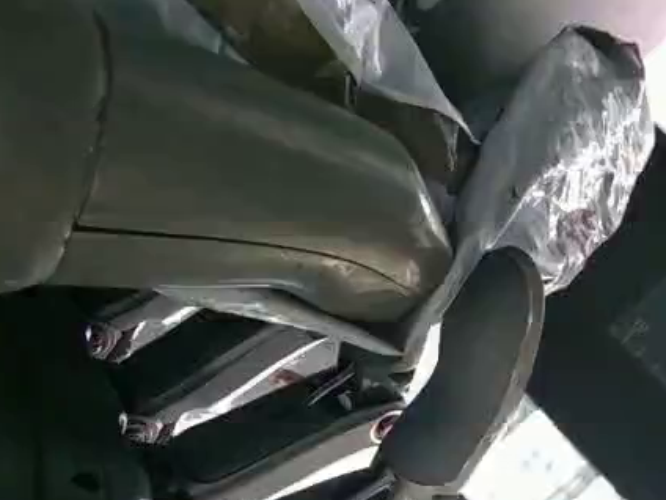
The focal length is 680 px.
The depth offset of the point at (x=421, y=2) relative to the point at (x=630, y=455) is -0.094m.
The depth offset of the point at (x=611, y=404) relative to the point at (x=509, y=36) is 0.055m.
